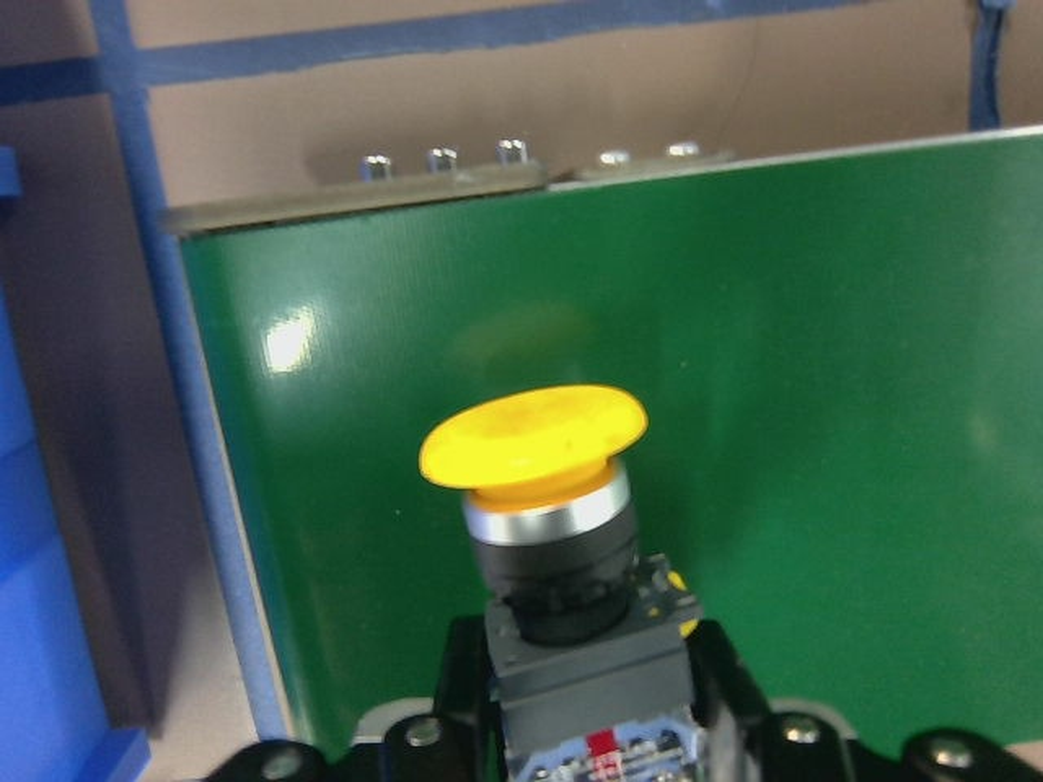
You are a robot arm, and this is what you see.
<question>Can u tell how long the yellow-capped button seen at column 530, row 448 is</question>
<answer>approximately 4.4 cm</answer>
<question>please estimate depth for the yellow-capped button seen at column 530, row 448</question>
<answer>approximately 13.3 cm</answer>
